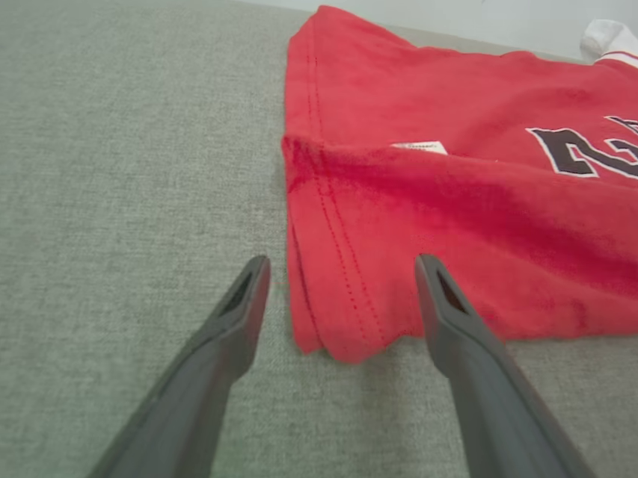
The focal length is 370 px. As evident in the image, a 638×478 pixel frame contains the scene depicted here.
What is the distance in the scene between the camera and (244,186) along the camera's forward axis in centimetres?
14.5

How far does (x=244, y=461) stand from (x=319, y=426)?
0.02 meters

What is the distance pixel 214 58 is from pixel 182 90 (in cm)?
3.9

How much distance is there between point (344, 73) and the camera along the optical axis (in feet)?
0.66

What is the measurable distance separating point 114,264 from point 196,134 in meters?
0.07

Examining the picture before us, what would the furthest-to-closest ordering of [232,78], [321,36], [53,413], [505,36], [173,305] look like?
[505,36]
[321,36]
[232,78]
[173,305]
[53,413]

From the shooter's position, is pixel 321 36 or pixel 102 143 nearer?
pixel 102 143

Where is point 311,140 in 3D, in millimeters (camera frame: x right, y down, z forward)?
(-3, -41, 150)

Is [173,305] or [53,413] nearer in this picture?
[53,413]

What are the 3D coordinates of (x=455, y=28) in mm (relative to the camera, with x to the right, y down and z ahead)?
(177, -274, 455)

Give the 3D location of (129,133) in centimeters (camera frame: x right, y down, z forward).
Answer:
(-7.9, -4.4, 15.5)

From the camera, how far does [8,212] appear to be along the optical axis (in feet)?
0.41

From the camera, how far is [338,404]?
0.10m

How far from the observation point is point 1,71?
0.17 m

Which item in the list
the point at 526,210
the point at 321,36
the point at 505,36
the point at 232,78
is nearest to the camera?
the point at 526,210

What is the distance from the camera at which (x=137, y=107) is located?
0.17 metres

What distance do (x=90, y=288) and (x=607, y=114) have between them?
0.30 m

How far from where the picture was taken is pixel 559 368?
119mm

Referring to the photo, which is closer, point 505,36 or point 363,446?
point 363,446

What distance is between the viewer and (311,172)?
0.15 meters

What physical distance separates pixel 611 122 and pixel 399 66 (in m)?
0.14

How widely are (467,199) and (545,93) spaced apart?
0.14 metres

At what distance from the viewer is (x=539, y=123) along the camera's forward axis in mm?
202
